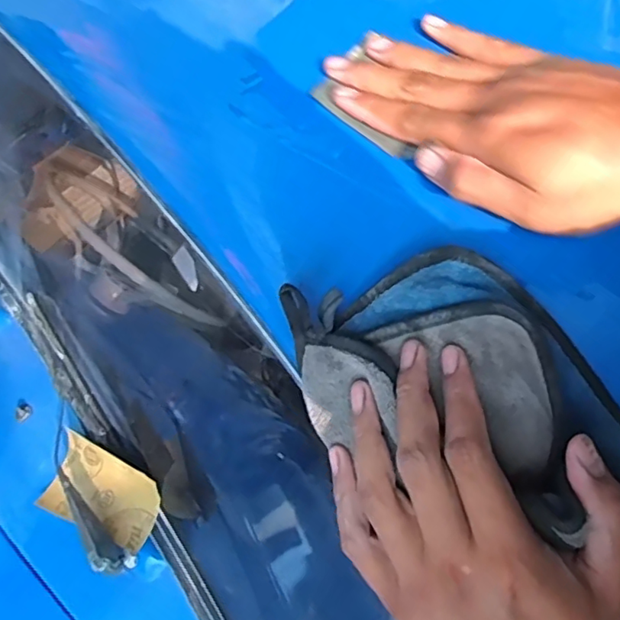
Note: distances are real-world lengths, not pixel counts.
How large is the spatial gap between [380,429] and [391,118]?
0.632 feet

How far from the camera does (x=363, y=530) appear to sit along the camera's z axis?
0.301m

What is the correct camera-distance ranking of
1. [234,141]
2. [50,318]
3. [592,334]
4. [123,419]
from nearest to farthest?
[592,334] → [234,141] → [123,419] → [50,318]

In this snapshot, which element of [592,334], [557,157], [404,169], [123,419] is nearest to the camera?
[557,157]

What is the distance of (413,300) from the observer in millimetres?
320

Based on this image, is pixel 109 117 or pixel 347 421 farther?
pixel 109 117

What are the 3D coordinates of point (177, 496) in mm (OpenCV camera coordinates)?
(-156, 222, 669)

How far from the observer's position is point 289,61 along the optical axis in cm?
39.9

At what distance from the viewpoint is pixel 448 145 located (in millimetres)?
323

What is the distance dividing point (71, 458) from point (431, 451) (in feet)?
1.735

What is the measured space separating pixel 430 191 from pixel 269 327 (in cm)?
13.8

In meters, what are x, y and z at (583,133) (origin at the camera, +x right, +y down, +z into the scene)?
(0.143, -0.092, 0.280)

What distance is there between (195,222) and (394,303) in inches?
6.66

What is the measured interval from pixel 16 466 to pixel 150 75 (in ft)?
1.807

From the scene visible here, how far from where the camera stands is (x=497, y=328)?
0.310m

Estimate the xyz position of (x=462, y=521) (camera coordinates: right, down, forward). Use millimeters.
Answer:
(75, 104, 266)

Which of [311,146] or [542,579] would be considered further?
[311,146]

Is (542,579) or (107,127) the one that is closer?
(542,579)

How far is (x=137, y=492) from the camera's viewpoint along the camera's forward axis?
636mm

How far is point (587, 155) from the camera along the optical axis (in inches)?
10.89

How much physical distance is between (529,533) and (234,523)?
598 millimetres

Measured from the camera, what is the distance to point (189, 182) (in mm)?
414

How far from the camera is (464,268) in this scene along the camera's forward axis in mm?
319
